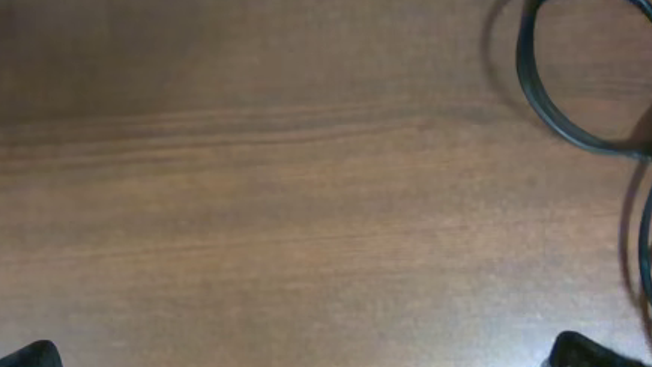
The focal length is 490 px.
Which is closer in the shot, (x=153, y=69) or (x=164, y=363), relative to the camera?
(x=164, y=363)

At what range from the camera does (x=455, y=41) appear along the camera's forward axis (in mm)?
371

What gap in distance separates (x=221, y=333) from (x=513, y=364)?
0.203 m

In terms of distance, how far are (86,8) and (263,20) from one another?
5.68 inches

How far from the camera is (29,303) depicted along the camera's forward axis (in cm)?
34.7

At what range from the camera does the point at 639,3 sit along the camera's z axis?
0.370 metres

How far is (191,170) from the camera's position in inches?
14.17

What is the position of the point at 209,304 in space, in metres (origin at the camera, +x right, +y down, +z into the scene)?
(-0.084, 0.087, 0.344)

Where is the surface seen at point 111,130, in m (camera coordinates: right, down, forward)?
(-0.164, -0.041, 0.366)

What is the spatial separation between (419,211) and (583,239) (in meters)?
0.114

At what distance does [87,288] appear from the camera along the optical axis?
348mm

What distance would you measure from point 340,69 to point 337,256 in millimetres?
139

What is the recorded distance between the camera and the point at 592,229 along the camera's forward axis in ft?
1.139

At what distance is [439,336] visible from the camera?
0.338 meters

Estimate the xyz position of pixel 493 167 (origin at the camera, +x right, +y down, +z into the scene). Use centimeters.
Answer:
(11.9, -1.1, 35.5)

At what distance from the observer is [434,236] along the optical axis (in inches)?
13.73

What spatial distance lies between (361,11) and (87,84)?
219 millimetres

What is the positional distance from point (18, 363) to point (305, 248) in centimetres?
27.3

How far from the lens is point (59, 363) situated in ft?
0.303

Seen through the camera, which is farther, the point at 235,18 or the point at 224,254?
the point at 235,18
